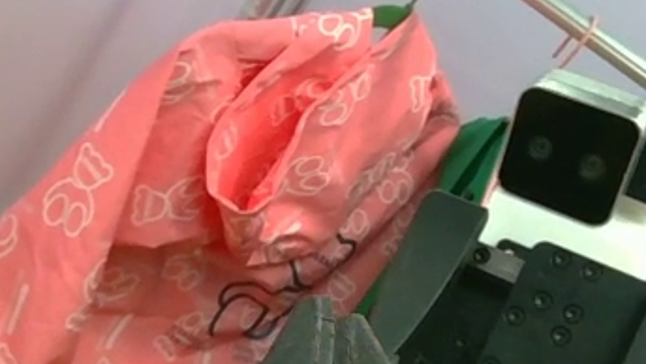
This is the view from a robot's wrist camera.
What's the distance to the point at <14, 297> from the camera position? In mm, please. 618
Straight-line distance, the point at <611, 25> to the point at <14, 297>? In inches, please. 25.6
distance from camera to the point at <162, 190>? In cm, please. 63.9
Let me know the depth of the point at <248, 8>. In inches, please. 30.7
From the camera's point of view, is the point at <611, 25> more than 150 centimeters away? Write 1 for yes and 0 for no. 0
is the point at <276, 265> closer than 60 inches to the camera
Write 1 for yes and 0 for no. 1
